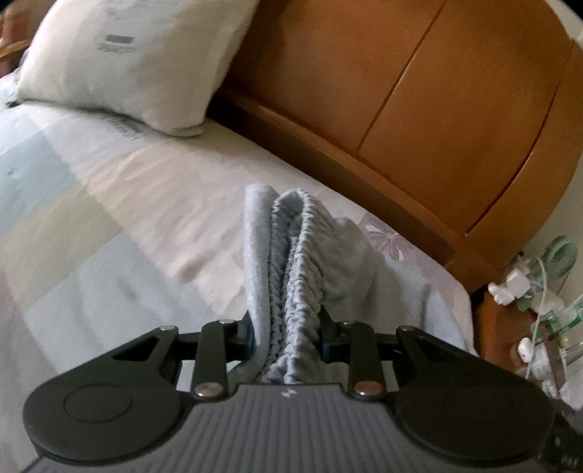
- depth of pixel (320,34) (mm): 366
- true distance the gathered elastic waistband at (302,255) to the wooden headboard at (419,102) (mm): 386
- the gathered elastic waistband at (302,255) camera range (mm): 132
